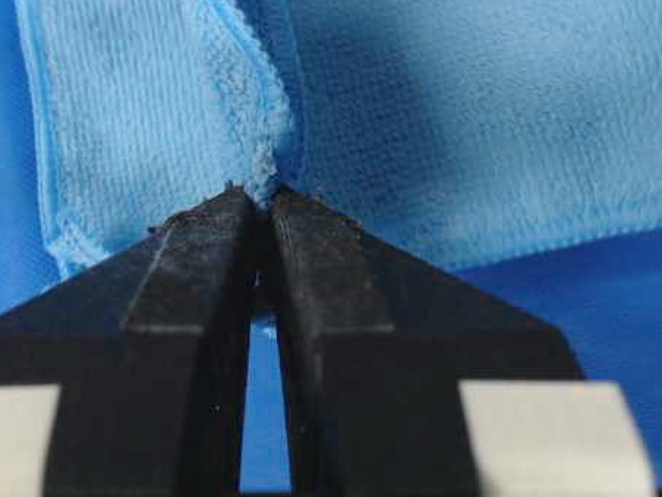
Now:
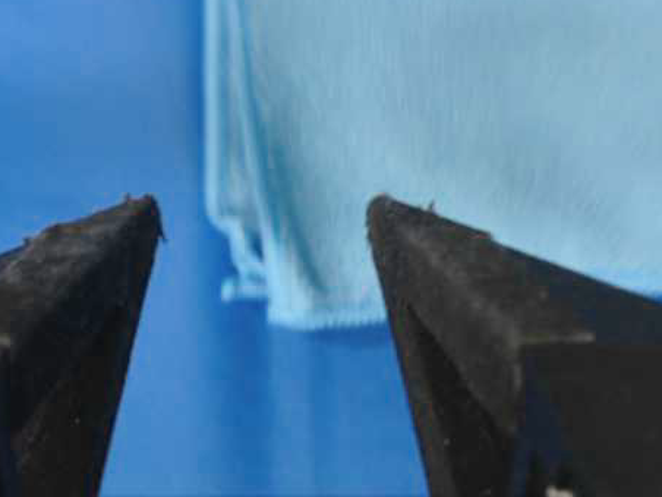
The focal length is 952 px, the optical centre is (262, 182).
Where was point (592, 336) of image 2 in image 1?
on the gripper
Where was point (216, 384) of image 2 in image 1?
hidden
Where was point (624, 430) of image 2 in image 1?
on the gripper
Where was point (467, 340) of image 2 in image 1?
on the gripper
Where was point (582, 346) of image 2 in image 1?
on the gripper
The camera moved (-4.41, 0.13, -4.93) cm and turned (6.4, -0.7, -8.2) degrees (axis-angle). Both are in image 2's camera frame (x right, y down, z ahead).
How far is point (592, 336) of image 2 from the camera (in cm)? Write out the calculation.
In image 1: it moves with the camera, so can't triangulate
Depth by eye: about 8.3 cm
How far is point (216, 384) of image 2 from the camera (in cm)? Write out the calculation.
In image 1: hidden, so can't triangulate
Depth by eye: about 27.2 cm
